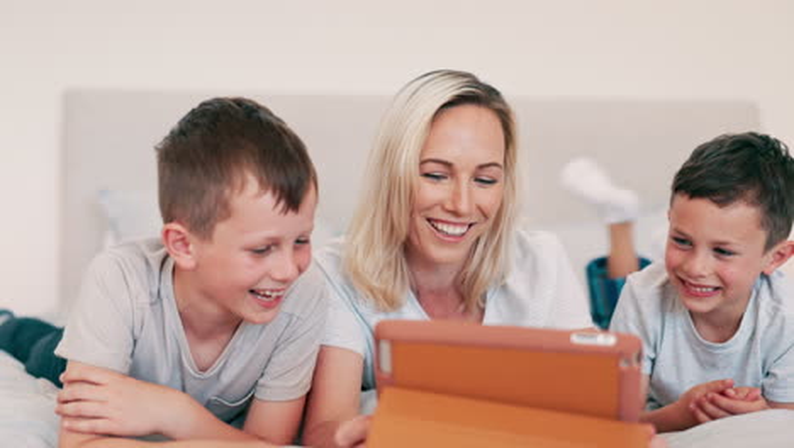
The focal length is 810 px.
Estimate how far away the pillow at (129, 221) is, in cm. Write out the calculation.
Edges: (102, 217), (159, 217)
Real size: about 16.2 cm
Size in pixels = 159 - 102 = 57 px
Distance = focal length * real size / size in pixels = 810 * 16.2 / 57 = 230.2 cm
